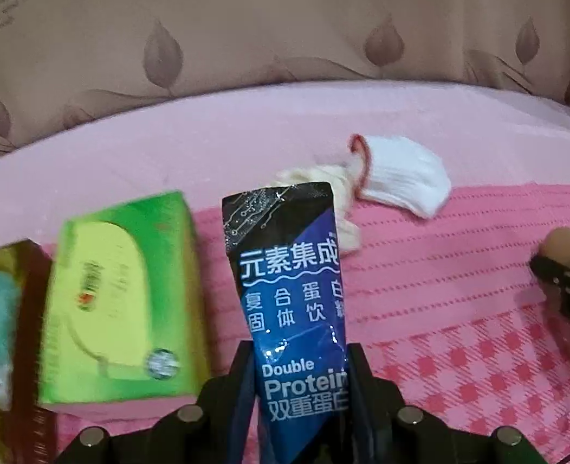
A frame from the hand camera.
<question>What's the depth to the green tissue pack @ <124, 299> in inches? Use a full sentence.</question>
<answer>The z-distance from the camera to the green tissue pack @ <124, 299> is 6 inches.</answer>
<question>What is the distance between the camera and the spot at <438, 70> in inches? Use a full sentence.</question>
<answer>The camera sees the spot at <438, 70> at a depth of 15 inches.</answer>
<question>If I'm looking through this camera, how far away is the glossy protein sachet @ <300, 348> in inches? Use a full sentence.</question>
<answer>Seen from the camera, the glossy protein sachet @ <300, 348> lies at a depth of 4 inches.</answer>
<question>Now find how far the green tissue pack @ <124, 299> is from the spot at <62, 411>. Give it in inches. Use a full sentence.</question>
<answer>The segment joining the spot at <62, 411> and the green tissue pack @ <124, 299> has a length of 3 inches.</answer>
